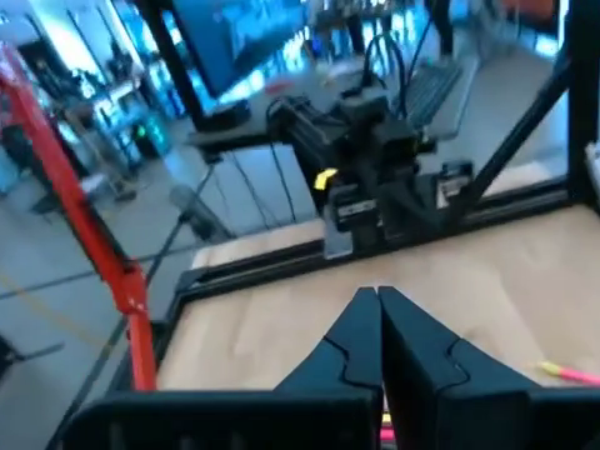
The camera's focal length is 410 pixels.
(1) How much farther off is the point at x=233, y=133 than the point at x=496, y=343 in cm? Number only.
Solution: 71.5
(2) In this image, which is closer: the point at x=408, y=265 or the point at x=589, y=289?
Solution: point at x=589, y=289
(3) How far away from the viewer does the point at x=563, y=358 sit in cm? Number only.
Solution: 43.3
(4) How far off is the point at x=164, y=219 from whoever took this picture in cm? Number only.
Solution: 364.3
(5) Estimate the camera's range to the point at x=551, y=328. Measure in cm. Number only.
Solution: 47.0
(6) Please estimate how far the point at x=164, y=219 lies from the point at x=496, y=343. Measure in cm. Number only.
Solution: 346.9
